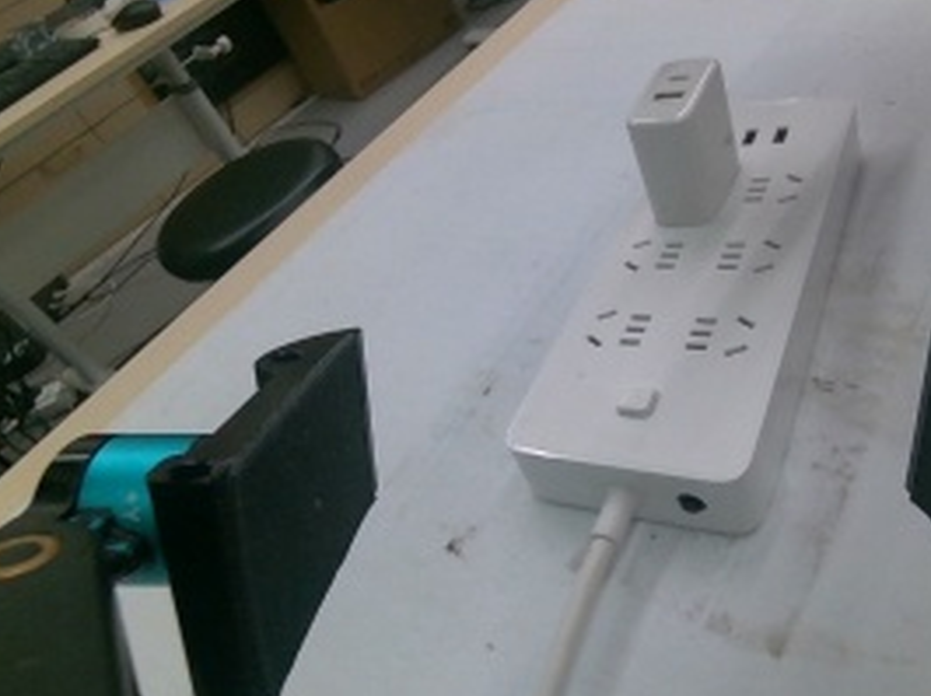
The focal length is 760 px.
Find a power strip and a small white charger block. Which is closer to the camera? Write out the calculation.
Power strip: at (659, 407), depth ≈ 25.2 cm
Small white charger block: at (680, 124), depth ≈ 28.1 cm
Compare the depths: 25.2 < 28.1
Closer to the camera: power strip
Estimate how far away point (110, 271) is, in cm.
219.6
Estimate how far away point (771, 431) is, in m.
0.242
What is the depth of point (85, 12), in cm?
146.0
